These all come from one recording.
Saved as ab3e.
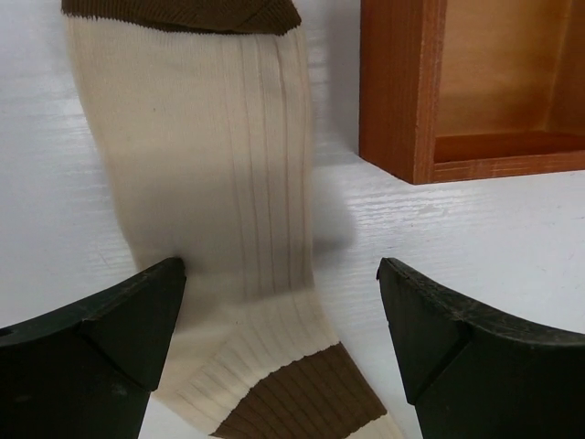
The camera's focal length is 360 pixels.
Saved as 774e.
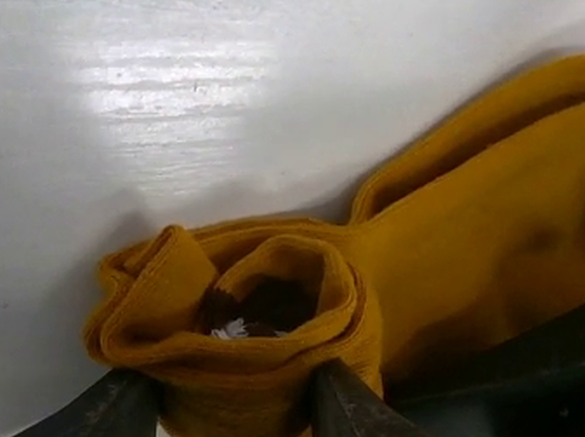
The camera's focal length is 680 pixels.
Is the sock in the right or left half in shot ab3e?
Left.
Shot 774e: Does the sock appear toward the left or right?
Right.
